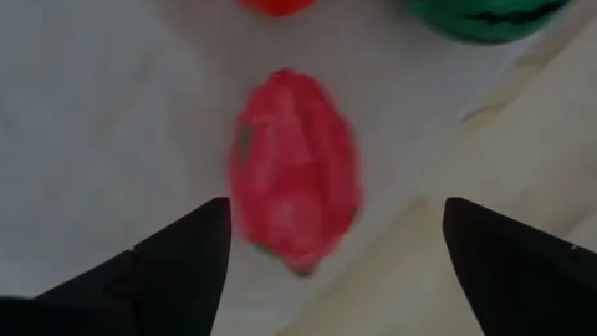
### Give me the depth of pixel <225, 319>. (Unit: mm)
189

### I'd like to know the distance between pixel <377, 209> and pixel <481, 230>. (Unit: mm)
103

### Quick one: depth of pixel <377, 209>, in mm?
191

### What is the depth value of pixel <478, 29>, in mm?
128

### Say which is nearer to the lens: pixel <25, 191> or pixel <481, 230>.
pixel <481, 230>

